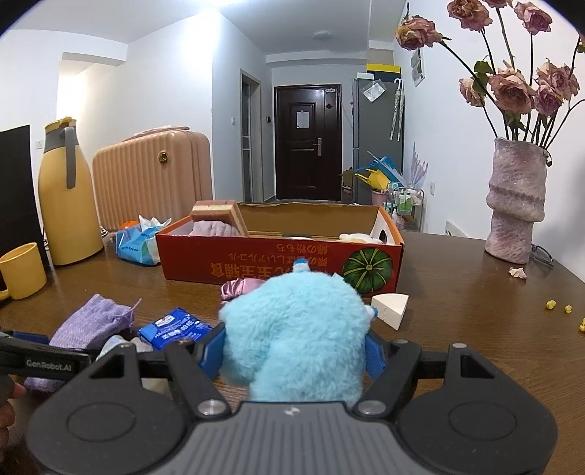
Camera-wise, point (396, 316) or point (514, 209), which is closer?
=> Point (396, 316)
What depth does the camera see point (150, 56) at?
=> ~219.8 cm
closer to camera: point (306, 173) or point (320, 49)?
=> Point (320, 49)
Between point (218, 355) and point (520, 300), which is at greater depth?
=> Point (520, 300)
